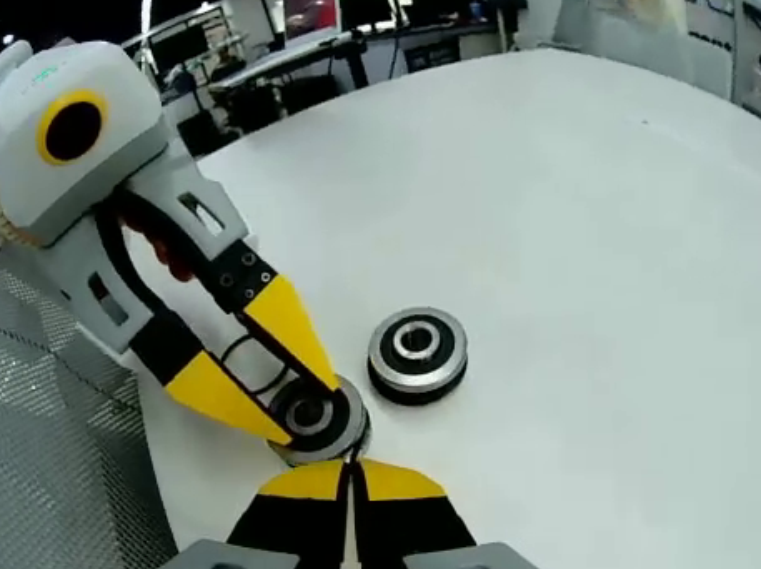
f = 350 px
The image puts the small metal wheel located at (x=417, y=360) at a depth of fourteen centimetres.
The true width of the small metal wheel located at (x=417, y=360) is four centimetres.
